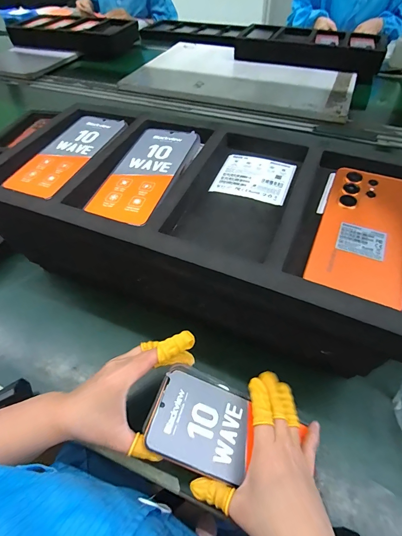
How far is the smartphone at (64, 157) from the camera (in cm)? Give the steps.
Edges: (2, 186), (126, 123)
Physical span parallel to the image plane ~ 17.8 cm
Span in the image = sqrt((126 - 2)**2 + (186 - 123)**2) = 139 px
Focal length ~ 310 px
Depth = focal length * physical span / span in the image = 310 * 17.8 / 139 = 39.7 cm
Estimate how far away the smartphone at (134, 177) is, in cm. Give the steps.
Edges: (181, 131), (111, 220)
Physical span parallel to the image plane ~ 13.2 cm
Span in the image = sqrt((181 - 111)**2 + (220 - 131)**2) = 113 px
Depth = focal length * physical span / span in the image = 310 * 13.2 / 113 = 36.2 cm
